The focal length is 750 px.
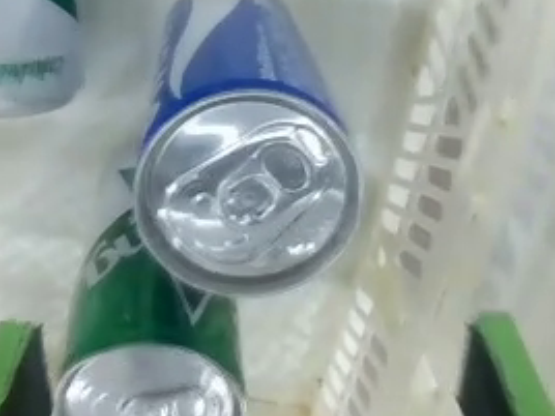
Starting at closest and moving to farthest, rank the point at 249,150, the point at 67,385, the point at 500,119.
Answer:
the point at 249,150
the point at 67,385
the point at 500,119

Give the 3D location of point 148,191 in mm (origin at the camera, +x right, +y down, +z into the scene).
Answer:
(-28, -3, 162)

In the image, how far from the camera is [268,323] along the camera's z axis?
13.36 inches

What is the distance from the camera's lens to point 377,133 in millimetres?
301

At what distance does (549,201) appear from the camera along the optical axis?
0.174 metres

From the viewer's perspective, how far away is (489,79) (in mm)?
219

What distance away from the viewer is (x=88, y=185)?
30.3 centimetres

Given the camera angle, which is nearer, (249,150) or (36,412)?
(36,412)

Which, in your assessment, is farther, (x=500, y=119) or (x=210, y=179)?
(x=500, y=119)

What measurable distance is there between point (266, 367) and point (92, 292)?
0.157 meters

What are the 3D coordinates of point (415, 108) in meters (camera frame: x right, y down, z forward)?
(0.053, -0.037, 0.283)

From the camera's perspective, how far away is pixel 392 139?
0.977 ft

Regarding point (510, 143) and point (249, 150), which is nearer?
point (249, 150)

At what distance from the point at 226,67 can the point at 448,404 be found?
4.71 inches

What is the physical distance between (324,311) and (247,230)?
174 mm

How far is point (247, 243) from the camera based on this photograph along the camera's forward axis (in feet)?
0.555

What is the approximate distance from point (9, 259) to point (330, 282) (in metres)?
0.141

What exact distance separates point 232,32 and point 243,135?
1.84 inches

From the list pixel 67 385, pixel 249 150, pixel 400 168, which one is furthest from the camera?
pixel 400 168

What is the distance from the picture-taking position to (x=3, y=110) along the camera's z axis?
0.777ft

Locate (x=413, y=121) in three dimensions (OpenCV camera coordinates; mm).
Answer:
(52, -32, 282)

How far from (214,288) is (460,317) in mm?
81

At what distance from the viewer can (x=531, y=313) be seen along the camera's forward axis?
17.5 centimetres
